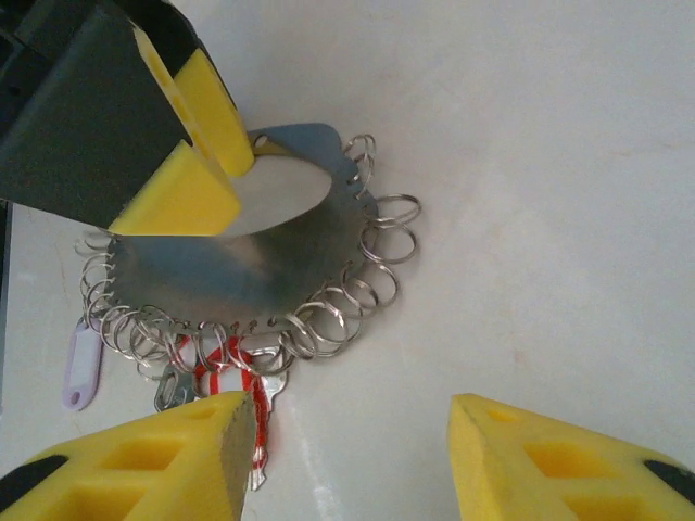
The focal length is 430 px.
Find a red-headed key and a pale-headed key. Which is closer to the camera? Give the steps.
Red-headed key: at (223, 380), depth ≈ 17.8 cm
Pale-headed key: at (80, 367), depth ≈ 22.6 cm
Depths: 17.8 < 22.6
Answer: red-headed key
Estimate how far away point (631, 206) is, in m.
0.137
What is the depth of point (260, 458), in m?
0.158
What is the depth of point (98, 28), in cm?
10.0
